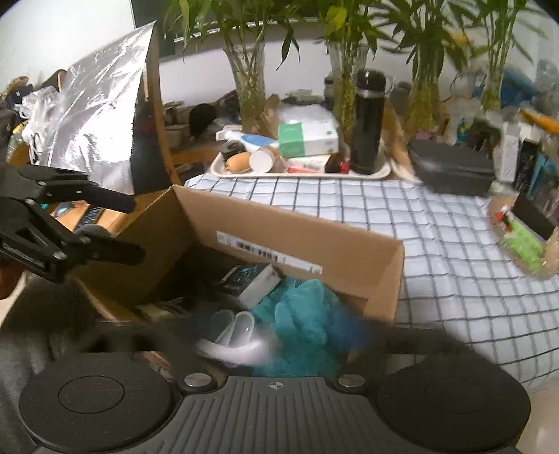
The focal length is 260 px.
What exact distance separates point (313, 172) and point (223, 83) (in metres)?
0.843

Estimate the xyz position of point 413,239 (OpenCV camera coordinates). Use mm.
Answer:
(237, -5, 414)

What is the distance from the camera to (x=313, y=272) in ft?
0.844

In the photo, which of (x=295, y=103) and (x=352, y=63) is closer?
(x=352, y=63)

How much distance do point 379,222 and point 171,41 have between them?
2.837 feet

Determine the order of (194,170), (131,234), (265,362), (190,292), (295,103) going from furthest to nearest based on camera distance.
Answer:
(194,170)
(295,103)
(190,292)
(131,234)
(265,362)

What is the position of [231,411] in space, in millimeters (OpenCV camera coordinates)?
(-10, 35, 46)

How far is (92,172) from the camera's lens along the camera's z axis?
59.3cm

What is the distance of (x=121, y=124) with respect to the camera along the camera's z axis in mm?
563

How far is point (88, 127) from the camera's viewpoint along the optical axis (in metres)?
0.571

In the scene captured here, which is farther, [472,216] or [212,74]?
[212,74]

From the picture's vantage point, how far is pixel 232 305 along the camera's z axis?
0.863 ft

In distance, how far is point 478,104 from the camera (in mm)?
517

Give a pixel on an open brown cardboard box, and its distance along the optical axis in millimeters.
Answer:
(297, 244), 246 millimeters

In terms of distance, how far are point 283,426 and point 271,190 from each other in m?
0.527

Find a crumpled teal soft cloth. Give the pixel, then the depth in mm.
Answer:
(300, 314), 226 mm

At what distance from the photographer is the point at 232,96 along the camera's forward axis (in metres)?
0.874

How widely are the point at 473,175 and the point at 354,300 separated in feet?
1.437

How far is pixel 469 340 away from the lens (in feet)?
0.892
